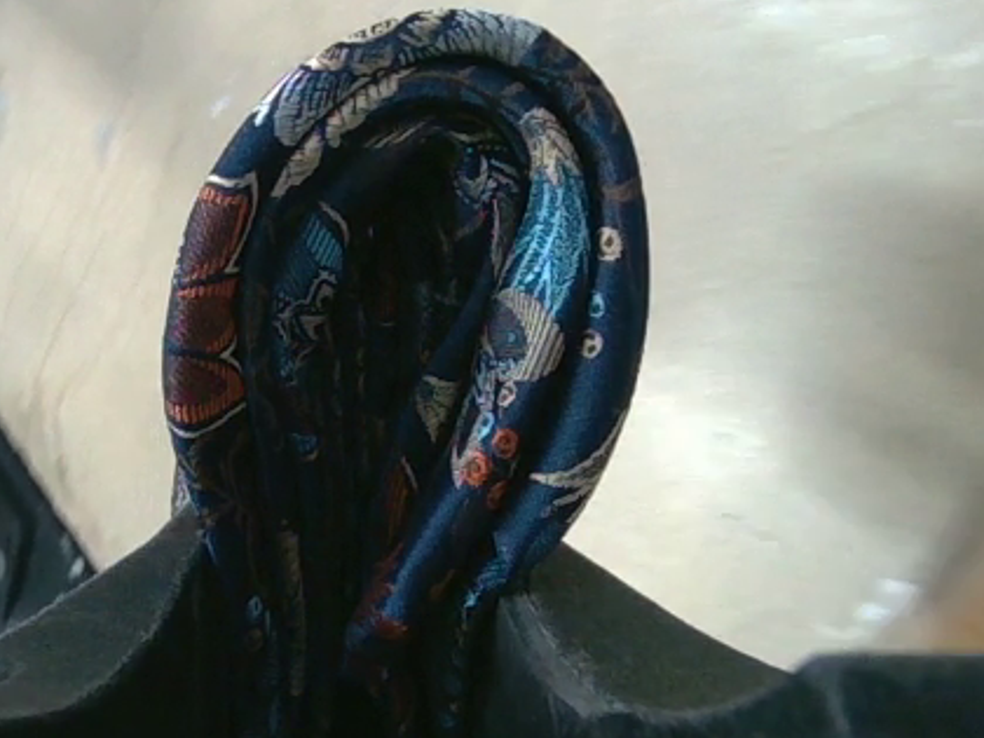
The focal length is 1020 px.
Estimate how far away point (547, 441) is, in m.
0.093
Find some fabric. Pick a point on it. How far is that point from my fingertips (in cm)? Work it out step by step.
Where the fingertips would meet: pixel (354, 474), depth ≈ 15.0 cm
Fabric: pixel (411, 272), depth ≈ 10.8 cm
Forward = object depth - fingertip depth = 10.8 - 15.0 = -4.2 cm
Right of the fingertips ≈ 0.6 cm
Down from the fingertips ≈ -2.6 cm
Straight-line distance = √(forward² + right² + down²) = √((-4.2)² + 0.6² + (-2.6)²) = 5.0 cm
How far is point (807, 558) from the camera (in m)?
0.216
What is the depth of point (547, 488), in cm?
9.3
